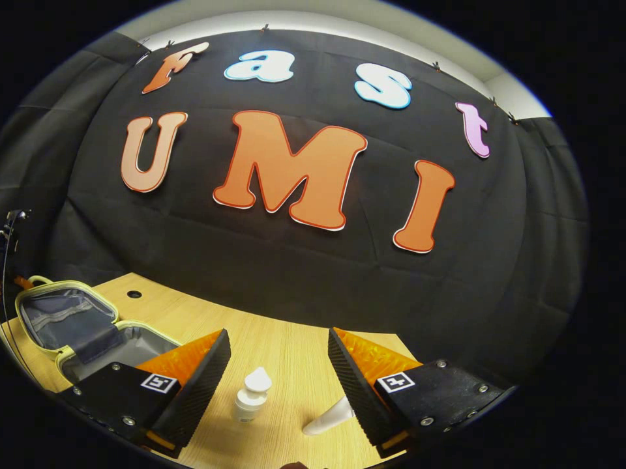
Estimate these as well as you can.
Along the camera's viewing axis, pixel [327, 288] is 59 cm out.
By my estimate, pixel [234, 153] is 47 cm from the camera.
Pixel [381, 191] is at a depth of 51 cm.
The camera sees pixel [106, 171] at a depth of 43 cm.
The camera depth at pixel [310, 127] is 47 cm.
